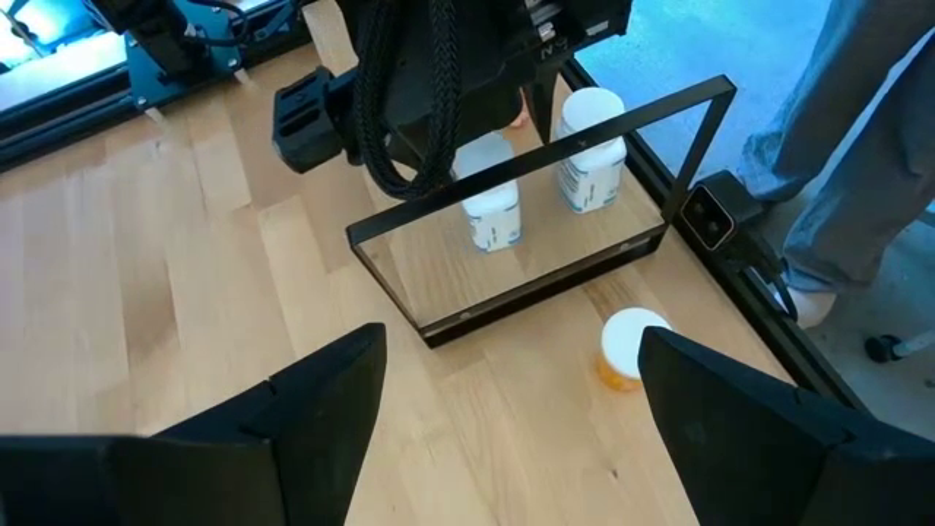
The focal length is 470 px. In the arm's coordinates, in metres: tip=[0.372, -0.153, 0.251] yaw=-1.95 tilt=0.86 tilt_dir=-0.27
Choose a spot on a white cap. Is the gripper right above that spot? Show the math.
White cap: pixel (621, 336)
Spot straight below the gripper: (534, 470)
Error right in the picture ≈ 0.060 m
Error up in the picture ≈ 0.070 m
Picture right, in the arm's axes = (cos(yaw), sin(yaw)) = (cos(-1.95), sin(-1.95)) = (-0.370, -0.929)
Picture up, in the arm's axes = (-sin(yaw), cos(yaw)) = (0.929, -0.370)
Move = error right × picture right + error up × picture up = 0.060 × (-0.370, -0.929) + 0.070 × (0.929, -0.370) = (0.043, -0.082) m
Target = tip + move = (0.372, -0.153) + (0.043, -0.082) = (0.415, -0.235) m
Length of the move = √(0.043² + (-0.082)²) = 0.093 m
Lined up (within 0.02 m)? 0.093 ≥ 0.02, so no
